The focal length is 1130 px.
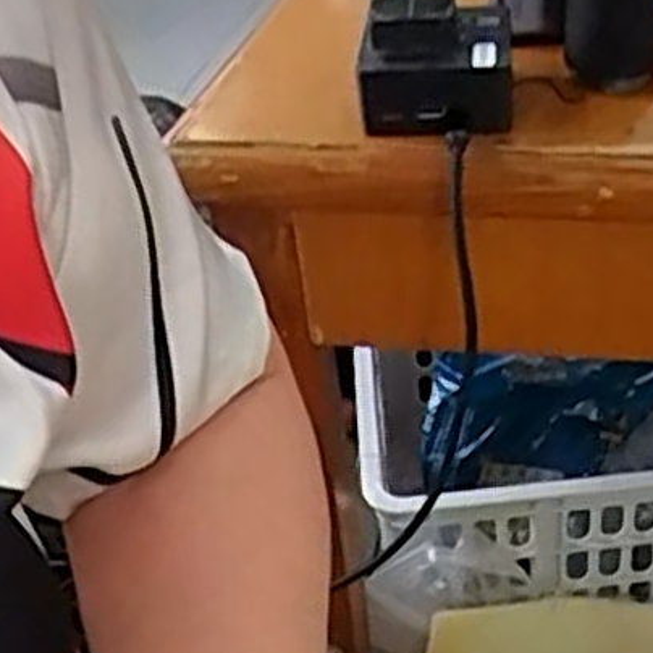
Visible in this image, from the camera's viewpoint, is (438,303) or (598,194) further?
(438,303)

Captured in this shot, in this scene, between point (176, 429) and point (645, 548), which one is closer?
point (176, 429)

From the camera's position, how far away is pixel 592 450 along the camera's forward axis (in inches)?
33.95

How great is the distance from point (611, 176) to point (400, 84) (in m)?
0.11

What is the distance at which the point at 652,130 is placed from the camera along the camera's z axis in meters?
0.53

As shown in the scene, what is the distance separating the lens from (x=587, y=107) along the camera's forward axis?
0.56 m

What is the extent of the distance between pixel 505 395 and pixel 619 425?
10.9 cm

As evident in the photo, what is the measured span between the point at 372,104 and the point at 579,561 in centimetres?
43.7

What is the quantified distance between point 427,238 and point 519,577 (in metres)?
0.35

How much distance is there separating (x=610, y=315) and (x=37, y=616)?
364 millimetres

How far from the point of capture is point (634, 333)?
1.822 feet

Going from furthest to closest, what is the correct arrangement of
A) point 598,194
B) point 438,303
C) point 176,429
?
point 438,303 → point 598,194 → point 176,429

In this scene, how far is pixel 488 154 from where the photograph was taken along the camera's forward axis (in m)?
0.53

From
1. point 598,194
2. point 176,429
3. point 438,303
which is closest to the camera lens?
point 176,429

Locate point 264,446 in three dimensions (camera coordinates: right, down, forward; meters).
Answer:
(-0.019, 0.038, 0.363)

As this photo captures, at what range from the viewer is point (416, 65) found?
0.55 metres

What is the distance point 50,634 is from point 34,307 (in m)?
0.08

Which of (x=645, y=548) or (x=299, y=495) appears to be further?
(x=645, y=548)

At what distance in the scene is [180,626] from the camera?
304 millimetres

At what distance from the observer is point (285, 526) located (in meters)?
0.34

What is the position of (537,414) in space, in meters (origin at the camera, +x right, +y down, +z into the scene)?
(0.160, 0.066, 0.847)

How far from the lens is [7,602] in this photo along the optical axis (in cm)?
26.1

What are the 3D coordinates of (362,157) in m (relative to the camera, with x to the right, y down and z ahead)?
(0.019, -0.077, 0.552)
